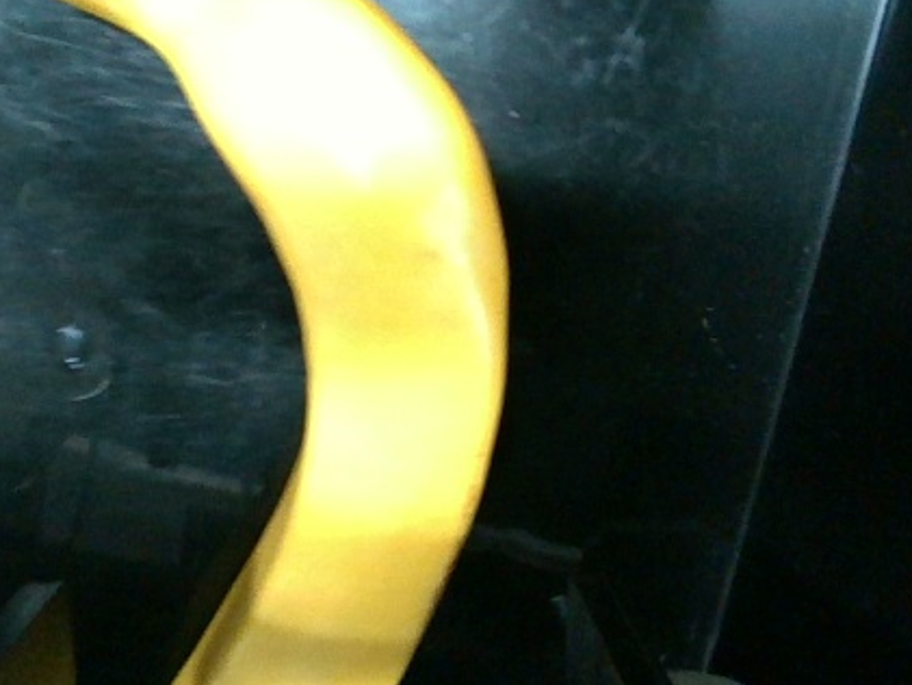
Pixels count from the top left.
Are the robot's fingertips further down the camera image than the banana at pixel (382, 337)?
yes
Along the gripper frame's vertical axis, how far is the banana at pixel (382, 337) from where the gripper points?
up 56 millimeters
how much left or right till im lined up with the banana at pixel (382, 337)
right 11 millimeters
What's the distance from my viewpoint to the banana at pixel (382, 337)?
about 133 millimeters
